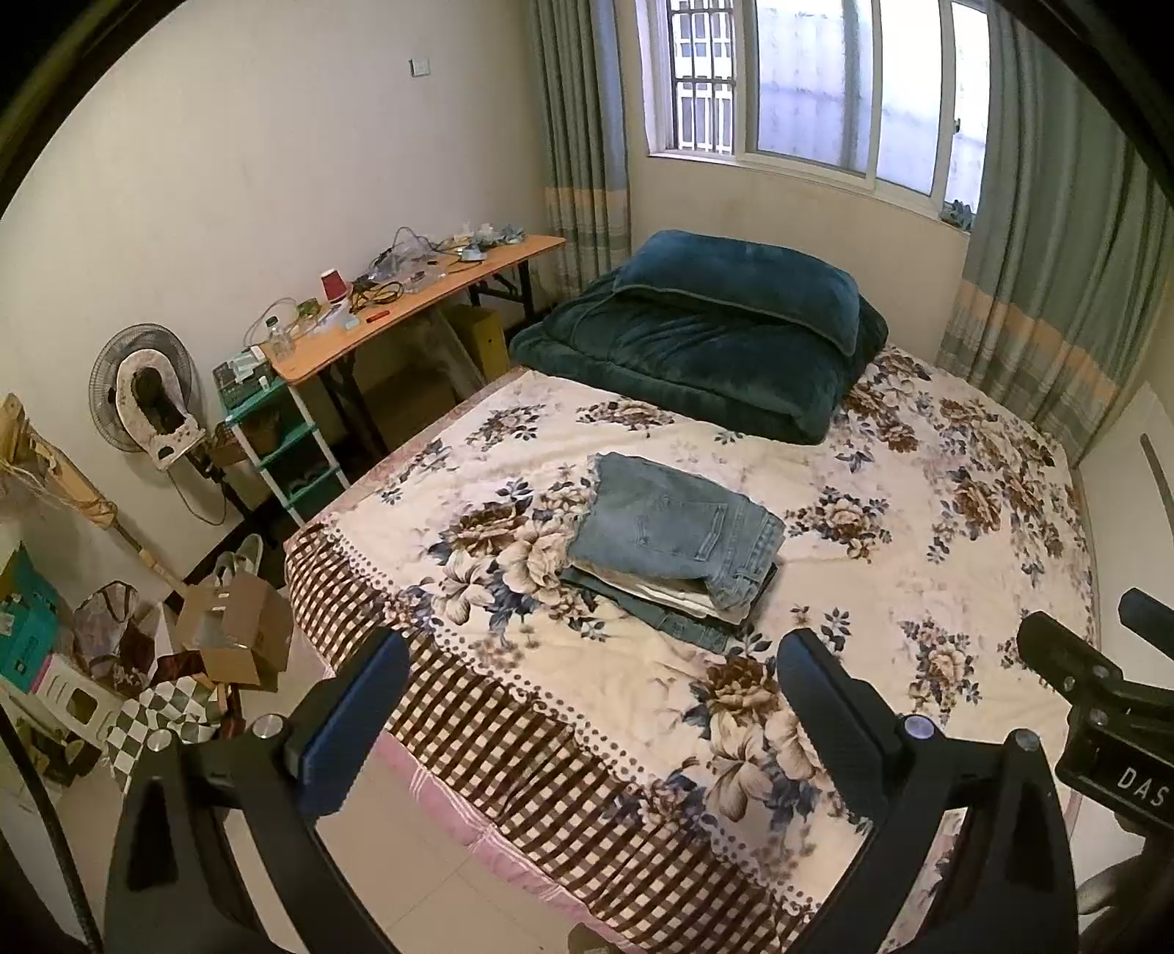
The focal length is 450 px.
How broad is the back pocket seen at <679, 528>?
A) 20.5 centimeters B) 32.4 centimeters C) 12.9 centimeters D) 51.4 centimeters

C

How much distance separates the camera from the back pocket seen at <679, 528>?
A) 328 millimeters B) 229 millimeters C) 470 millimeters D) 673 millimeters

D

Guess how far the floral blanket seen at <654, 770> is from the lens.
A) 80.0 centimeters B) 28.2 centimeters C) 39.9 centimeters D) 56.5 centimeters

D

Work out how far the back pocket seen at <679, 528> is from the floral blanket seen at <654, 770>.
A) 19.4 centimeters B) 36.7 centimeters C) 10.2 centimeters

B

